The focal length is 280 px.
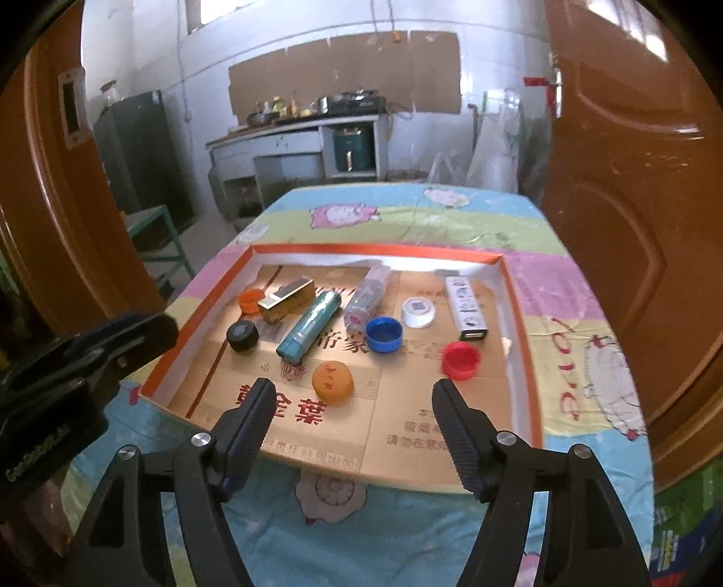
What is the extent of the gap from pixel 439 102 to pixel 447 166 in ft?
2.851

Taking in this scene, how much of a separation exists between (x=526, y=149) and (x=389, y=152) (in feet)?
3.152

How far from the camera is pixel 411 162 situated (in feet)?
5.823

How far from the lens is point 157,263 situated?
1.705 m

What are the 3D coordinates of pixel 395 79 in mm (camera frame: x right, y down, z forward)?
(268, -1579, 1423)

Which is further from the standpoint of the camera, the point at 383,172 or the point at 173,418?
the point at 383,172

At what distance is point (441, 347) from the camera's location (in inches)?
8.72

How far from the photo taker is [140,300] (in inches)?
10.63

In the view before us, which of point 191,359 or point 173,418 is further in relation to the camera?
point 191,359

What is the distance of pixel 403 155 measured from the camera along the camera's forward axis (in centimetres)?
175.3

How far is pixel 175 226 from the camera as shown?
223.3 cm

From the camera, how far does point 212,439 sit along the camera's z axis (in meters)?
0.072

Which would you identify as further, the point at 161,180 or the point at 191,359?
the point at 161,180

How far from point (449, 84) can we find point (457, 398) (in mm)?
2098

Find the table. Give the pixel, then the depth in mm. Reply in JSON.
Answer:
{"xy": [406, 519], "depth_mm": 131}

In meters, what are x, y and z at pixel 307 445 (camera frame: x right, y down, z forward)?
(-0.034, 0.094, 0.174)

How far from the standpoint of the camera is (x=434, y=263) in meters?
0.291

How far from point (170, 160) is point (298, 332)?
2835 mm
